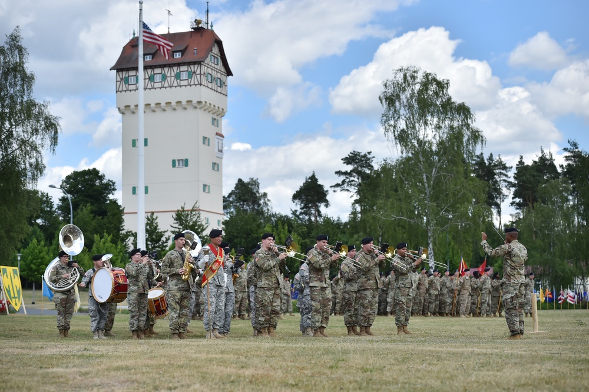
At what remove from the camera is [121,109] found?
74.1 m

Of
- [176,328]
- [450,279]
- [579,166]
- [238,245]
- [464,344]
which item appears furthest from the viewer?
[238,245]

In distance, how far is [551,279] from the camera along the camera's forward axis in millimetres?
62406

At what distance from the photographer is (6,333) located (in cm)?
1806

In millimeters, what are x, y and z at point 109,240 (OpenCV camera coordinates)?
(-14425, 3463, 59281)

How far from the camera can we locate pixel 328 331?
740 inches

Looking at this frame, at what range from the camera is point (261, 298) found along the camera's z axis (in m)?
16.0

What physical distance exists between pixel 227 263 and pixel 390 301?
41.1 ft

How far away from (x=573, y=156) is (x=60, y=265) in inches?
1971

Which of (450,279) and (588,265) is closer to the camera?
(450,279)

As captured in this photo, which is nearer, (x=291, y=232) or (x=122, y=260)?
(x=122, y=260)

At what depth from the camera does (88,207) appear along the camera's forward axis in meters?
78.1

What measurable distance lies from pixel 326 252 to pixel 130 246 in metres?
53.2

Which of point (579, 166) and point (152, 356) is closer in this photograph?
point (152, 356)

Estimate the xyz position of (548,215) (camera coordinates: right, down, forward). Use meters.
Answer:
(22.22, 1.73, 66.56)

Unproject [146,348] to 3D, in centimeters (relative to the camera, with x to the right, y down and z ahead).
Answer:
(-243, 250, 1251)

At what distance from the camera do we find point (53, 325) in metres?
22.0

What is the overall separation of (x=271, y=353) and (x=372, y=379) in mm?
2745

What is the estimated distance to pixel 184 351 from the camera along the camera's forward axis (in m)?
11.8

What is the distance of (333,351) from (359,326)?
507 centimetres

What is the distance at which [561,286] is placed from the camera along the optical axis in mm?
59594

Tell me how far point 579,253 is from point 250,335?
141ft

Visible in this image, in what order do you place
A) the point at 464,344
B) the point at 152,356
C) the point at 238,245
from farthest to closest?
the point at 238,245, the point at 464,344, the point at 152,356
